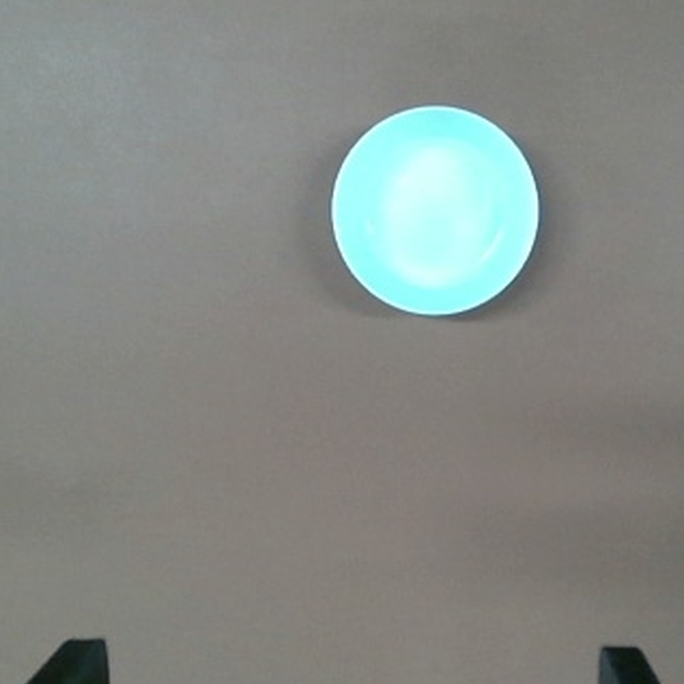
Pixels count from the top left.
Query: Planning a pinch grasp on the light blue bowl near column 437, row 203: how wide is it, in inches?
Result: approx. 4.8 inches
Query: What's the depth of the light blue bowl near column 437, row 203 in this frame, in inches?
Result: approx. 20.6 inches
